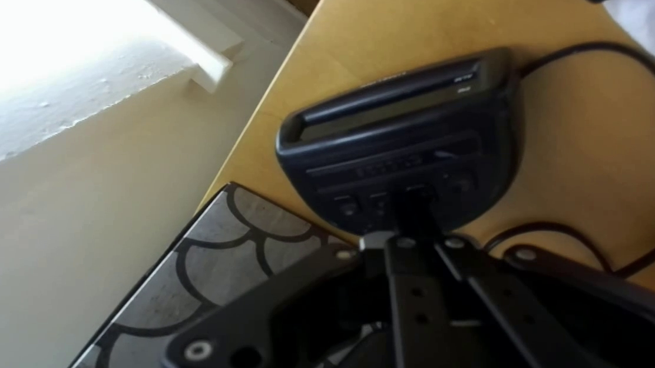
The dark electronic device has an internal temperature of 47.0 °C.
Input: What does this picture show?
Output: A robot gripper reaches toward a dark electronic device with a display on a wooden surface, beside a grey item with a black scalloped pattern.
Input: Compute the depth difference, the point at (247,45) minus the point at (247,158). (Unit: inches) Round it. Digits only.
Output: 19
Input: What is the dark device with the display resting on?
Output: It is resting on a light wooden surface.
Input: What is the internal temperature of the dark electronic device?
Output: Its internal temperature is 47.0 °C.
Input: The point at (43,64) or the desk at pixel (414,18), which one's closer?
Output: desk at pixel (414,18)
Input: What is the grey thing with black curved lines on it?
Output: It is a flat-looking grey item with a black scale-like pattern.
